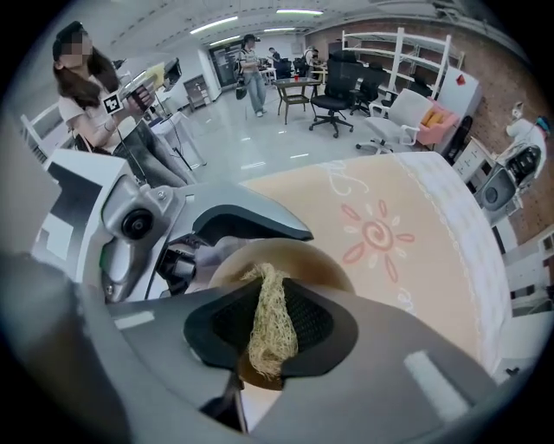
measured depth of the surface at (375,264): 128 millimetres
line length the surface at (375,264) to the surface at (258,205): 149 millimetres
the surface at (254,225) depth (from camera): 110 millimetres
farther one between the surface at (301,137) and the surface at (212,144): The surface at (212,144)
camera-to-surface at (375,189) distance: 178 millimetres
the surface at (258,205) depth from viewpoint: 102 millimetres
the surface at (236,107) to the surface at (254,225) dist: 4335 millimetres
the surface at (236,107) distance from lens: 2955 millimetres
